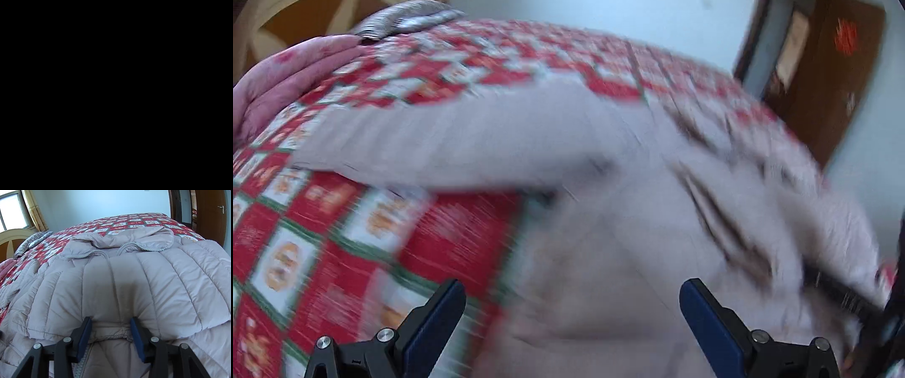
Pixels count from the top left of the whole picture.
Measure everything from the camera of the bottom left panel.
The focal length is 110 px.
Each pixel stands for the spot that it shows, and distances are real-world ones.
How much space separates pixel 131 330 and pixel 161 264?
10.4cm

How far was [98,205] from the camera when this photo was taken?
1697 mm

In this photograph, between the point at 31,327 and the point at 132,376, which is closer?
the point at 132,376

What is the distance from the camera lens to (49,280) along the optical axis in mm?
160

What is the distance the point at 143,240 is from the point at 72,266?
0.532ft

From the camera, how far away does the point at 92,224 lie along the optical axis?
85.4cm

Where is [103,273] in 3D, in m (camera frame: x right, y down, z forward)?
(-0.017, -0.015, 0.149)

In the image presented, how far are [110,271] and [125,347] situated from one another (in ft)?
0.336

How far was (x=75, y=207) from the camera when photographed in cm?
170.8

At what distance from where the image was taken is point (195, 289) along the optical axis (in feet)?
0.345

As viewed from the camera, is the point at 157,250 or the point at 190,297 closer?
the point at 190,297

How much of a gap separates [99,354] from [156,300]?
0.087 metres

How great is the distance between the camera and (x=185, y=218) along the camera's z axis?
2686mm

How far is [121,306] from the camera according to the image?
0.385 feet

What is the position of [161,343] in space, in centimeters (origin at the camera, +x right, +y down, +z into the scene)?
(3.5, 4.4, 6.5)

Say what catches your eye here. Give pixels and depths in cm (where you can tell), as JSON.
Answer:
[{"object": "striped pillow", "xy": [26, 243], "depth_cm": 98.4}, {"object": "brown door", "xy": [211, 208]}]

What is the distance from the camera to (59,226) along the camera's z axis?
199.7 cm

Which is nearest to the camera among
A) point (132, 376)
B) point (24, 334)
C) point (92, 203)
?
point (132, 376)
